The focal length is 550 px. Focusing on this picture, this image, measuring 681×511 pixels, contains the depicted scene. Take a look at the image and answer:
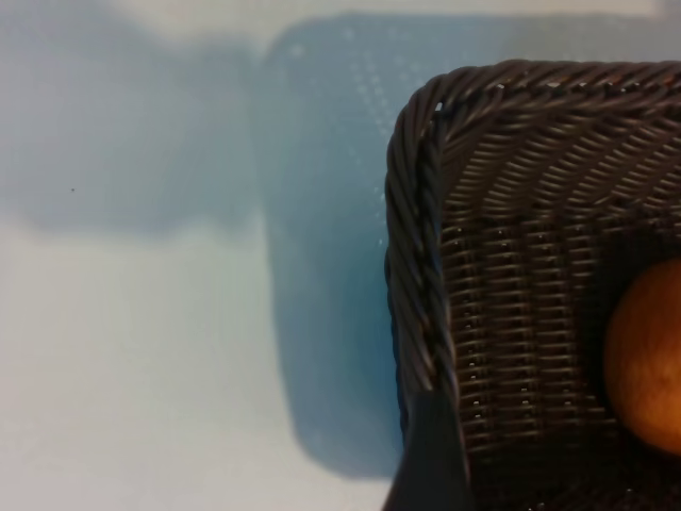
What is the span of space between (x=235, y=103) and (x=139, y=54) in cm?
4.9

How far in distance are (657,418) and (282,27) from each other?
268 mm

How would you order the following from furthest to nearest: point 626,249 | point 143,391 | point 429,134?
point 626,249 > point 143,391 > point 429,134

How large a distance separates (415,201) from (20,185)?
176 millimetres

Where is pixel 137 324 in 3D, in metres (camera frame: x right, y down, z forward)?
(-0.094, 0.037, 0.250)

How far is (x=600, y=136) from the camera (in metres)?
0.235

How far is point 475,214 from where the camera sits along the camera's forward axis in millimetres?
281

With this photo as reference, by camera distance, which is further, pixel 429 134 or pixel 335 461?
pixel 335 461

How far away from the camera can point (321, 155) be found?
284mm

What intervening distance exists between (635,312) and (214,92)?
0.777 feet

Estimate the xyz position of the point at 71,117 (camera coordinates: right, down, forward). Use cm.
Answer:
(-12.6, -5.7, 25.4)

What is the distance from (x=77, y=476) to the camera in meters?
0.236

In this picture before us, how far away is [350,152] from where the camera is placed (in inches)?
11.34

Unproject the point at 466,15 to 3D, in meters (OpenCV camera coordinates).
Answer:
(0.068, -0.129, 0.317)

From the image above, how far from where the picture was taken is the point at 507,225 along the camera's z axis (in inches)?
11.26

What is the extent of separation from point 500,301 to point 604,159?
3.31 inches

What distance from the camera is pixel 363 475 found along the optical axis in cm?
26.8

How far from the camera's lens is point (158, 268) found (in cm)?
25.5

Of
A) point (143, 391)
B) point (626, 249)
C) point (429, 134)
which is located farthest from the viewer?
point (626, 249)

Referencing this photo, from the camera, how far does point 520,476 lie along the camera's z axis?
0.898 feet

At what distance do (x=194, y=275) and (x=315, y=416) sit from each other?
0.292 ft

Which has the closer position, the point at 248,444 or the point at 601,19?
the point at 248,444

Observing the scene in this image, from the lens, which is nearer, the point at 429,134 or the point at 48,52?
the point at 429,134
